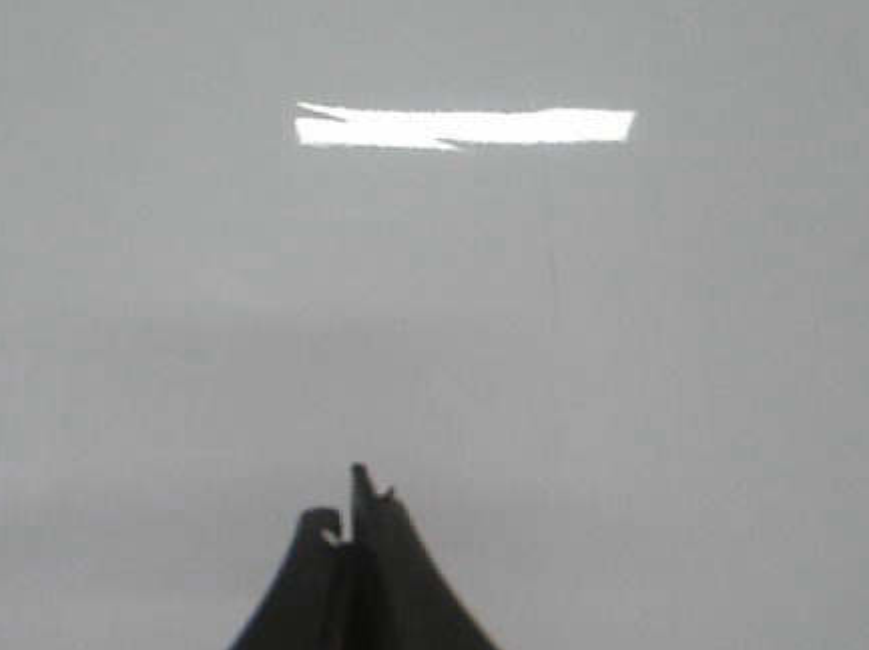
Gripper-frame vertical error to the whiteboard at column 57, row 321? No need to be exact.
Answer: down: 6 cm
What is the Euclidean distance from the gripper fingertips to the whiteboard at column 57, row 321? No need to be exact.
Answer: 26 cm
